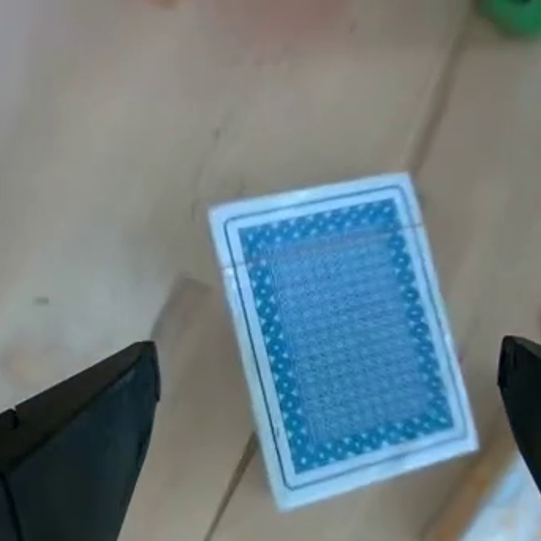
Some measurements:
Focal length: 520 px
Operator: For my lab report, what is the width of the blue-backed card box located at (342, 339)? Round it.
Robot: About 0.06 meters across.
